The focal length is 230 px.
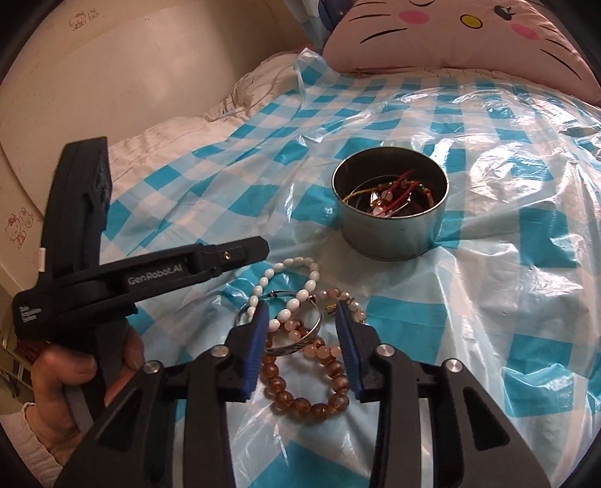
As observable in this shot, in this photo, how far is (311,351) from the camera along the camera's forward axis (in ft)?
0.451

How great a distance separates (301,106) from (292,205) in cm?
40.8

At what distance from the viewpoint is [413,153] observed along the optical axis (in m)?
0.179

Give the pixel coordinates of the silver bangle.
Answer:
(303,340)

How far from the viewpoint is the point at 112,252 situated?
25.1cm

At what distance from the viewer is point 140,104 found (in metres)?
0.498

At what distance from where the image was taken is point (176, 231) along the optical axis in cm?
27.0

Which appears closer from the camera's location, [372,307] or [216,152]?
[372,307]

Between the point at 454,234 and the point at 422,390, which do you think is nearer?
the point at 422,390

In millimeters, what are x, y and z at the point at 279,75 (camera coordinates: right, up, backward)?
(-72, 566, -580)

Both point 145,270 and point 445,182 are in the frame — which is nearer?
point 145,270

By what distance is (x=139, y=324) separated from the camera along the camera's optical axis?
7.12 inches

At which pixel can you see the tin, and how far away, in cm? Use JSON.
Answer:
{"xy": [391, 225], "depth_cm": 14.8}

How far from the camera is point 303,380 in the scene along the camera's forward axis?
0.127 m

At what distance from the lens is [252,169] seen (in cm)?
33.2

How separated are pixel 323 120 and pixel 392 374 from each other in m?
0.486

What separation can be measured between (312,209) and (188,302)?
0.153 m

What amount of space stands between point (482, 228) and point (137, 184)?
18.12 inches

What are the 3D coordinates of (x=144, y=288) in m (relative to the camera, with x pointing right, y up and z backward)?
(-0.070, -0.016, -0.084)
